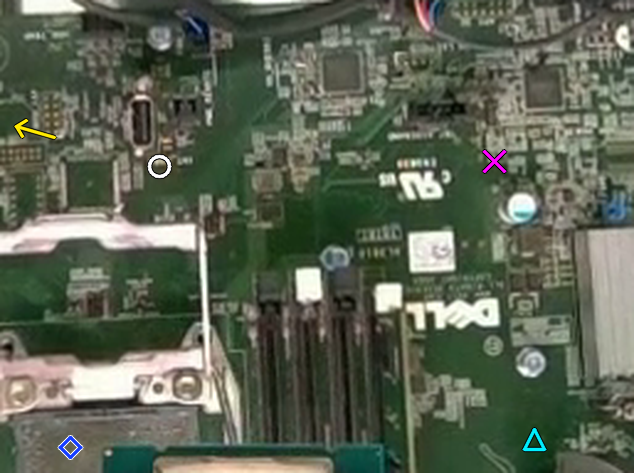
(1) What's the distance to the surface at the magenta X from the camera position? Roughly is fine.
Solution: 11 inches
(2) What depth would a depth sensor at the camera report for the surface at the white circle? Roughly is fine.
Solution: 11 inches
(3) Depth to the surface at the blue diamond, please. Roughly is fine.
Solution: 11 inches
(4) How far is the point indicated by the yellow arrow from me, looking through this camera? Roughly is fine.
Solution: 11 inches
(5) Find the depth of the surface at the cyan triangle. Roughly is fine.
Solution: 11 inches
